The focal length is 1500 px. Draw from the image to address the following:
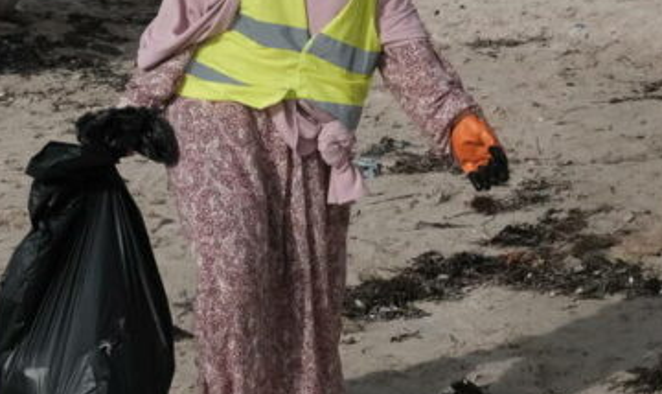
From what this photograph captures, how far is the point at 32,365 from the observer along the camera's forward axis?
3052mm

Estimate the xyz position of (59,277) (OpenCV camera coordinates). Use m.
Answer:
(-0.56, 0.17, 3.08)

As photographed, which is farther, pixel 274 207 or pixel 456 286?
pixel 456 286

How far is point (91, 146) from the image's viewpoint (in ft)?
9.89

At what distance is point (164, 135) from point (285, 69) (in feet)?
0.94

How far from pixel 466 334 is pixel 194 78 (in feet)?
5.37

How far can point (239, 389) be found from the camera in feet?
10.2

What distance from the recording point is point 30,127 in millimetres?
7569

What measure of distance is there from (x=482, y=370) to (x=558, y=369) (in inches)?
7.9

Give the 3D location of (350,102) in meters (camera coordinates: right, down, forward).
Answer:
(0.04, -0.20, 3.13)

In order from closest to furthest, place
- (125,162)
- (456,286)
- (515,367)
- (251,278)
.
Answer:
(251,278) < (515,367) < (456,286) < (125,162)

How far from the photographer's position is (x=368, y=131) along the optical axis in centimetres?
741

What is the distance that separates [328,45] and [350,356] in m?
1.41

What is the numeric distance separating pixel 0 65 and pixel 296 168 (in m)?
6.74

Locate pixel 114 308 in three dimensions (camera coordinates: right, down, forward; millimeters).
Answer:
(-438, 226, 3029)

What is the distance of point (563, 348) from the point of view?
4.31m

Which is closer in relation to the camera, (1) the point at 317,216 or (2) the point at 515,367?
(1) the point at 317,216

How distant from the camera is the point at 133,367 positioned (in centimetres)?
304

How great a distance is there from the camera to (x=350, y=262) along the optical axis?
5175 millimetres

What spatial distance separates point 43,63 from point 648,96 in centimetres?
396

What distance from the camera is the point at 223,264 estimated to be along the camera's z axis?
3.02 m

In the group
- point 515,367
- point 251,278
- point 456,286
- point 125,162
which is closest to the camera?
point 251,278

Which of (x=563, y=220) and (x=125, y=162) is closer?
(x=563, y=220)
